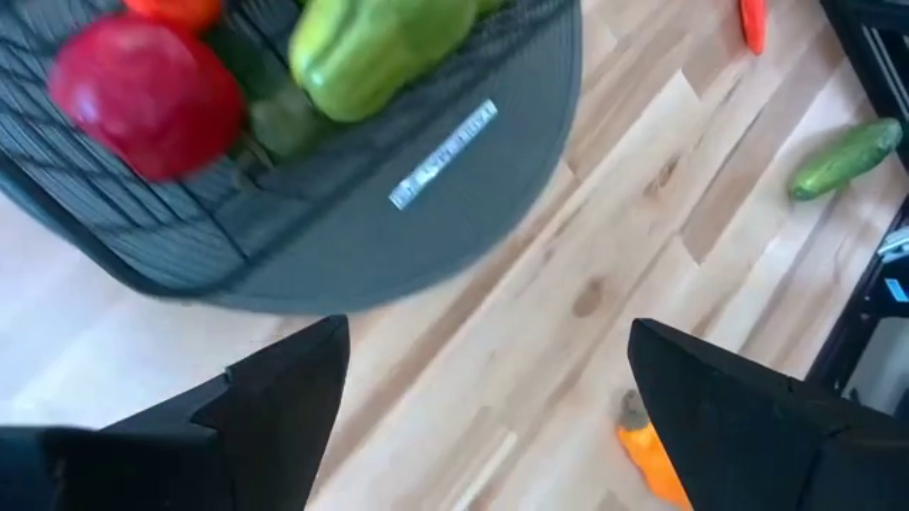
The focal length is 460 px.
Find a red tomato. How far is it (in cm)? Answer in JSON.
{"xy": [142, 92], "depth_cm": 18.0}
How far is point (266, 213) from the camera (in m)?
0.257
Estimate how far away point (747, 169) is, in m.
0.413
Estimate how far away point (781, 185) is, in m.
0.432
